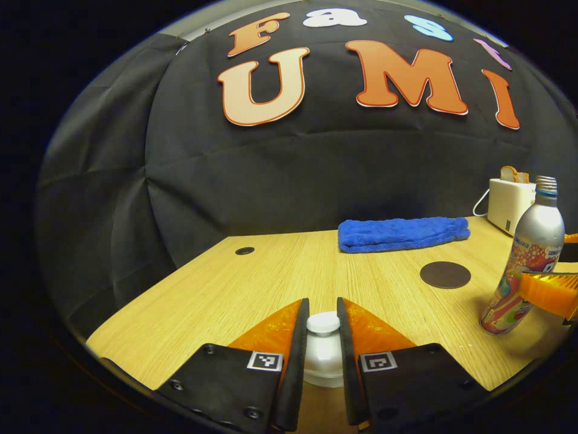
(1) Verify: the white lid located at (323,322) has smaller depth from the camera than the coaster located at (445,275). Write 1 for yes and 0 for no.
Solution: 1
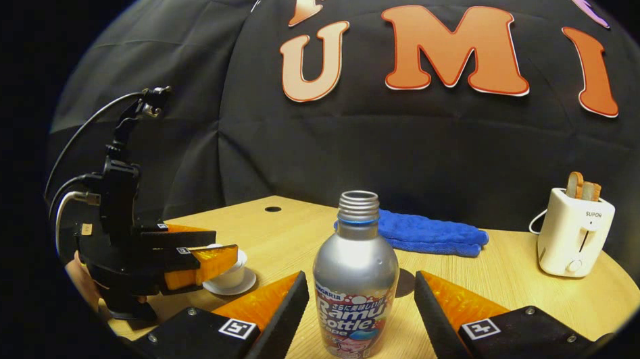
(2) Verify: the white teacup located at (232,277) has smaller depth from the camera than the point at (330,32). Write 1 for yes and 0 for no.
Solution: 1
